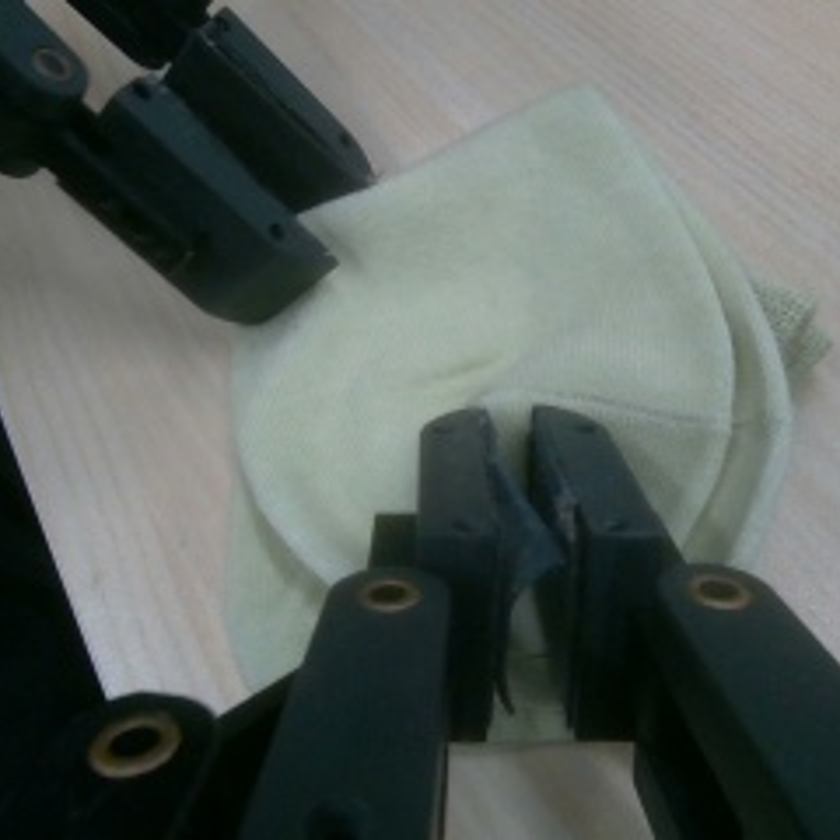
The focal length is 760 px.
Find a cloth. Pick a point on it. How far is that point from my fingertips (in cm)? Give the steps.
Where the fingertips would meet: pixel (496, 464), depth ≈ 11.2 cm
Cloth: pixel (537, 281), depth ≈ 10.8 cm
Ahead = object depth - fingertip depth = 10.8 - 11.2 = -0.4 cm
Right of the fingertips ≈ 0.5 cm
Down from the fingertips ≈ -2.6 cm
Distance = √(ahead² + right² + down²) = √((-0.4)² + 0.5² + (-2.6)²) = 2.7 cm
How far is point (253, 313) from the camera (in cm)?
12.7
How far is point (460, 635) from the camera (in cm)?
7.1
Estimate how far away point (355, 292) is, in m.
0.121
